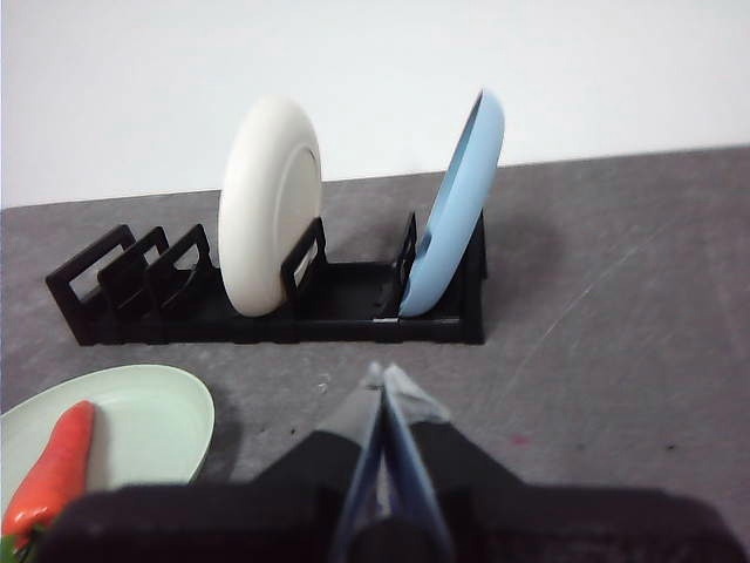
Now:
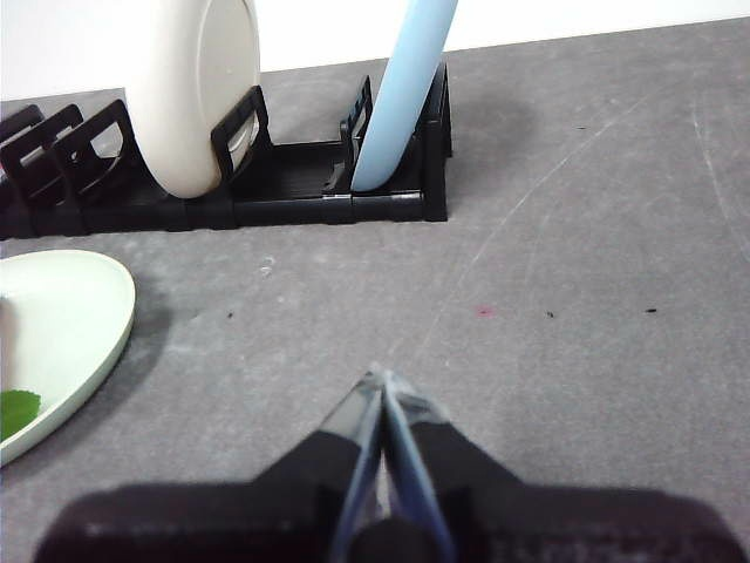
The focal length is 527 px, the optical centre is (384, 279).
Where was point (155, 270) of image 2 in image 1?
[226, 382]
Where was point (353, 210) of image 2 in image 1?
[399, 331]
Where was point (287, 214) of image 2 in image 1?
[341, 332]
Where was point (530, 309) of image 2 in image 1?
[560, 440]
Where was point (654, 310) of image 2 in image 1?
[673, 447]
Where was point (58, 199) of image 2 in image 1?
[144, 312]
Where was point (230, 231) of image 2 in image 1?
[291, 345]
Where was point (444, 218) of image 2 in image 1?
[481, 342]
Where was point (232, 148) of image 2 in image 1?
[296, 272]
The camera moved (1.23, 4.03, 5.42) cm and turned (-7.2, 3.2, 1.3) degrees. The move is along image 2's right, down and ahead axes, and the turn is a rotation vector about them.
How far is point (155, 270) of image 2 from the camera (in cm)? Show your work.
In image 1: (226, 382)
Lens distortion: small
With the camera's turn undone = (226, 382) rotated by (7.2, -3.2, -1.3) degrees = (198, 320)
Shift in y = 320 - 270 = 50 px
Pixels from centre = 320 - 279 = 41 px
Depth = (focal length * move down - pixels from centre * move ahead) / shift = (527 * 4.03 - 41 * 5.42) / 50 = (2123.81 - 222.22) / 50 = 1901.59 / 50 = 38.0 cm
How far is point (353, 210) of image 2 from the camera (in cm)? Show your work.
In image 1: (399, 331)
Lens distortion: small
With the camera's turn undone = (399, 331) rotated by (7.2, -3.2, -1.3) degrees = (370, 265)
Shift in y = 265 - 210 = 55 px
Pixels from centre = 265 - 279 = -14 px
Depth = (focal length * move down - pixels from centre * move ahead) / shift = (527 * 4.03 - (-14) * 5.42) / 55 = (2123.81 - (-75.88)) / 55 = 2199.69 / 55 = 40.0 cm
